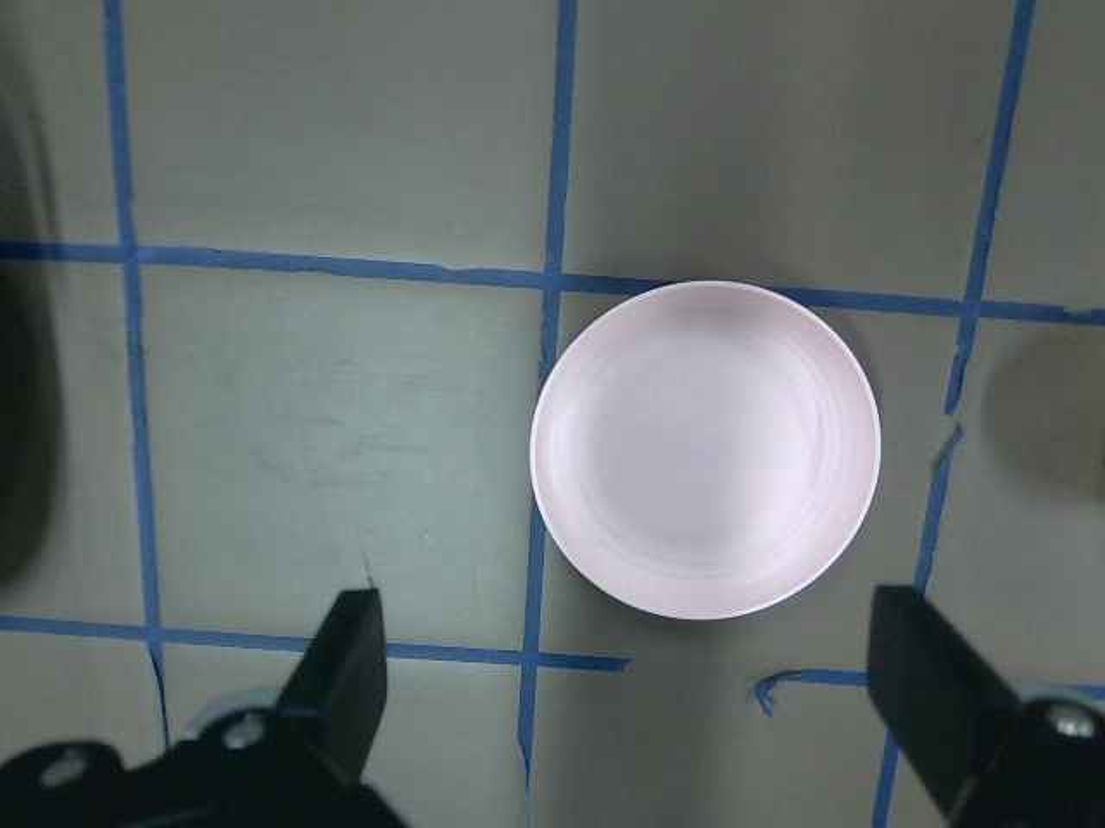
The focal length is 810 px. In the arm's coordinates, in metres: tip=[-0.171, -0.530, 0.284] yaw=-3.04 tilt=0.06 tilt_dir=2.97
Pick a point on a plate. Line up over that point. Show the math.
Plate: at (703, 439)
Going straight down, the gripper lands at: (571, 367)
Gap right in the image ≈ 0.077 m
Gap up in the image ≈ -0.046 m
Image right, in the arm's axes = (cos(yaw), sin(yaw)) = (cos(-3.04), sin(-3.04)) = (-0.995, -0.101)
Image up, in the arm's axes = (-sin(yaw), cos(yaw)) = (0.101, -0.995)
Move = gap right * image right + gap up * image up = 0.077 * (-0.995, -0.101) + (-0.046) * (0.101, -0.995) = (-0.081, 0.038) m
Target = tip + move = (-0.171, -0.530) + (-0.081, 0.038) = (-0.252, -0.492) m
Distance to move = sqrt((-0.081)^2 + 0.038^2) = 0.089 m
Lined up before moving (within 0.02 m)? 0.089 >= 0.02, so no
